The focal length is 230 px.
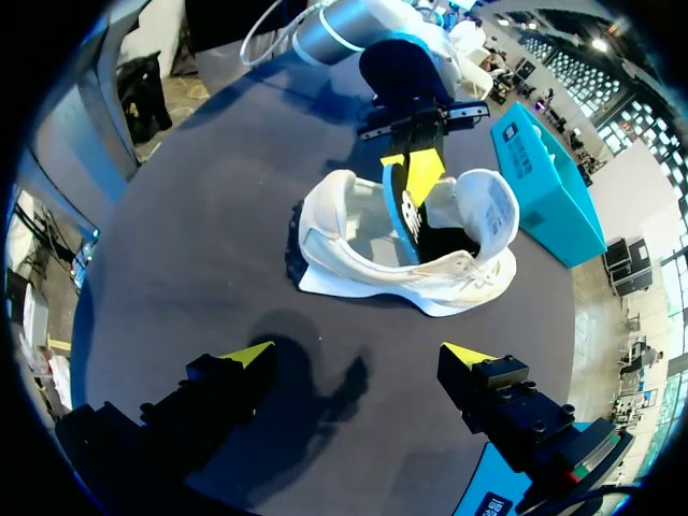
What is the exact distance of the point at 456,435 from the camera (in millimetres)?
216

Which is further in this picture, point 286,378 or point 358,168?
point 358,168

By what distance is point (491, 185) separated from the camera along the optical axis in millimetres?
143

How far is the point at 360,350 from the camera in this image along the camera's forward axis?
0.225 meters

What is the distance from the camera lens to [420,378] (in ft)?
0.758

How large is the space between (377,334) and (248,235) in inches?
7.02

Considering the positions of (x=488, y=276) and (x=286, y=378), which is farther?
(x=488, y=276)

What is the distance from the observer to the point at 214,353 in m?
0.181

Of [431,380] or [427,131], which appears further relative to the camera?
[431,380]

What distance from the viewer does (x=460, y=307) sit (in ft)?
0.823

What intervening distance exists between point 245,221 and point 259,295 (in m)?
0.087

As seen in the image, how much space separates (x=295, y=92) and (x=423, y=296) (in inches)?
16.58

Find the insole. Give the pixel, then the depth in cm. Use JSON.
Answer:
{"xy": [411, 218], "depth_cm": 14.9}

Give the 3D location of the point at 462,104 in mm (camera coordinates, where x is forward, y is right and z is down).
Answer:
(149, 92, -142)

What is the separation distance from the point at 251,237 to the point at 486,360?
0.241 metres

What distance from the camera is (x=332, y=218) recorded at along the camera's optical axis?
0.145m

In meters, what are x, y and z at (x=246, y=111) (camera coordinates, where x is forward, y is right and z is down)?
(0.287, -0.192, -0.262)

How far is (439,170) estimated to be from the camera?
0.494ft
